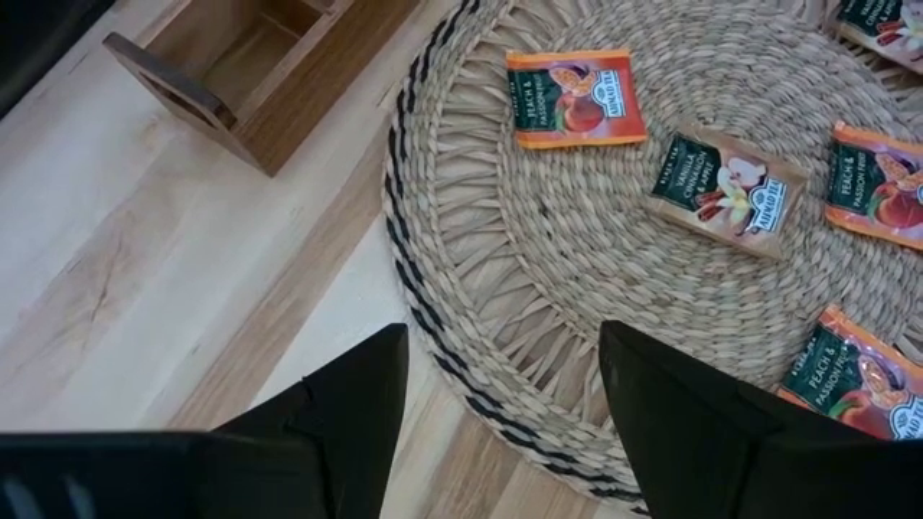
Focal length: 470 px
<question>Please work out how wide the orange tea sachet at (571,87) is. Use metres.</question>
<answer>0.07 metres</answer>
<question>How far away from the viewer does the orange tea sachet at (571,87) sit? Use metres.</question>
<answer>0.27 metres</answer>
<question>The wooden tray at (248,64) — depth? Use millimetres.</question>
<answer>277 millimetres</answer>
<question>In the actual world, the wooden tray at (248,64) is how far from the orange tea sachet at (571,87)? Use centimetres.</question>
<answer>19 centimetres</answer>
